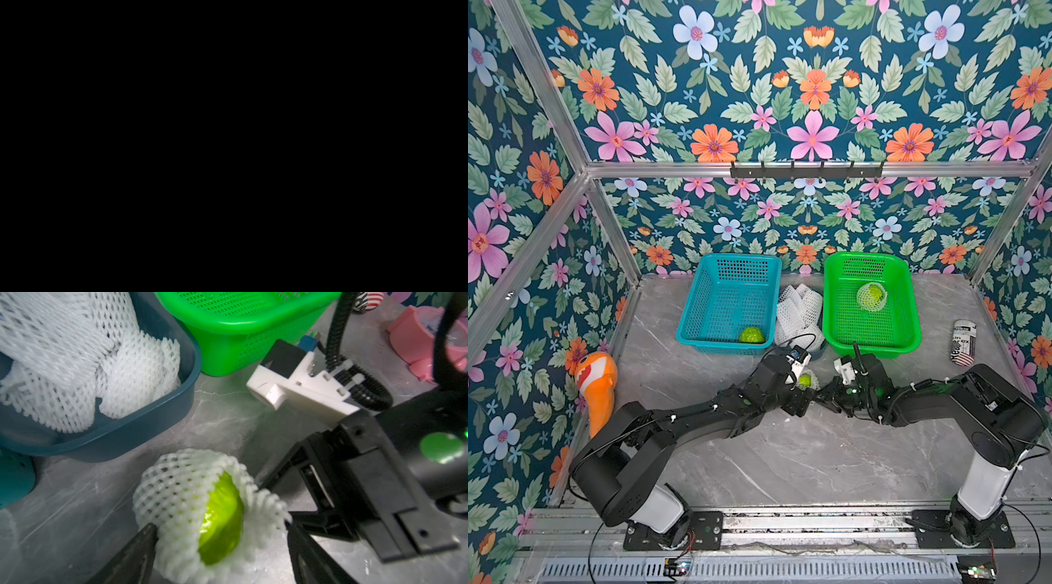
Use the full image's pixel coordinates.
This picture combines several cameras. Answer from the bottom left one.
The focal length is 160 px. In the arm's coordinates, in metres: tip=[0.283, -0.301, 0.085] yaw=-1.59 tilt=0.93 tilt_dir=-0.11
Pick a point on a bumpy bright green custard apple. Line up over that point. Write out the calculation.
Bumpy bright green custard apple: at (222, 520)
Going straight down, the gripper lands at: (217, 528)
Offset right in the picture ≈ -0.003 m
Offset up in the picture ≈ 0.006 m
Picture right, in the arm's axes = (cos(yaw), sin(yaw)) = (cos(-1.59), sin(-1.59)) = (-0.019, -1.000)
Picture up, in the arm's axes = (-sin(yaw), cos(yaw)) = (1.000, -0.019)
Move = offset right * picture right + offset up * picture up = -0.003 * (-0.019, -1.000) + 0.006 * (1.000, -0.019) = (0.006, 0.003) m
New position = tip + move = (0.283, -0.301) + (0.006, 0.003) = (0.289, -0.298) m
Length of the move = sqrt(0.006^2 + 0.003^2) = 0.007 m
Lined up before moving (within 0.02 m)? 0.007 < 0.02, so yes
